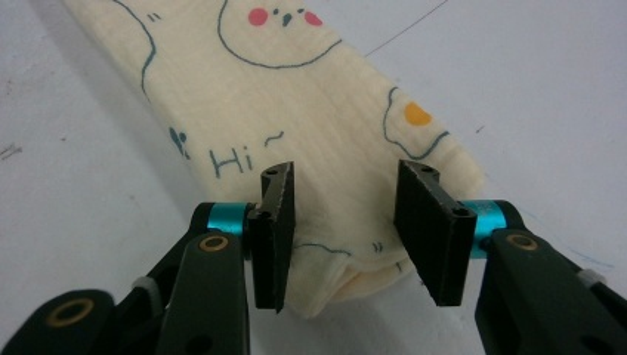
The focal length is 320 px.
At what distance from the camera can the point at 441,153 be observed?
0.335 feet

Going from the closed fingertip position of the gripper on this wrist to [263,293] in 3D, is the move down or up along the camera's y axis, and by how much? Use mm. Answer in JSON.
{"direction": "down", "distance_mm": 18}

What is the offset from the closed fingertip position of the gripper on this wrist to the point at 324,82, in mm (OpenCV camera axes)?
(-5, -41, 5)

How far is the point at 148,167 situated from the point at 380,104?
9.0 centimetres

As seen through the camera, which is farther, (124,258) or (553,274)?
(124,258)

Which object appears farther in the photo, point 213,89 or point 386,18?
point 386,18

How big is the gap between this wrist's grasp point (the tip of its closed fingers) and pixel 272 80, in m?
0.05

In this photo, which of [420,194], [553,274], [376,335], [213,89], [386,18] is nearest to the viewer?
[553,274]

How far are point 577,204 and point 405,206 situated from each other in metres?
0.07

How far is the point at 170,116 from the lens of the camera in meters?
0.12

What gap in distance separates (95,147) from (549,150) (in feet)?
0.58

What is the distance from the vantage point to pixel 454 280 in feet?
0.22

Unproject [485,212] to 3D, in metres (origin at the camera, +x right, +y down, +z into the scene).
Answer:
(0.040, 0.008, 0.074)

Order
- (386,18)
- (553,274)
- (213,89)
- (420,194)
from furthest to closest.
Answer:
(386,18)
(213,89)
(420,194)
(553,274)

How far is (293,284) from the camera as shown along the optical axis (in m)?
0.09

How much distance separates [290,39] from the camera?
12.8 cm

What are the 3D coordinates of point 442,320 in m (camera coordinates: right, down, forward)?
(0.041, 0.045, 0.102)

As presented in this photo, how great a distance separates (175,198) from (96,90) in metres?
0.06

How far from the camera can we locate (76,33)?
0.15 m

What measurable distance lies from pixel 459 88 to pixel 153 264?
135mm

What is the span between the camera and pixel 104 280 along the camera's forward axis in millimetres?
108

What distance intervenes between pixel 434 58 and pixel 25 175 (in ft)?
0.56

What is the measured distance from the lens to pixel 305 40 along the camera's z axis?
0.414 ft

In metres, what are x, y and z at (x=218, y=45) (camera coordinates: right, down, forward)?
(-0.038, -0.054, 0.130)

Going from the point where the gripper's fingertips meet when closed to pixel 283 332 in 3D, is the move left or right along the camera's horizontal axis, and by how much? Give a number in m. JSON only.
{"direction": "left", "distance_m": 0.018}

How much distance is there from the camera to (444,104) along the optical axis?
0.13 metres

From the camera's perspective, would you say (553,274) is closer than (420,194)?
Yes
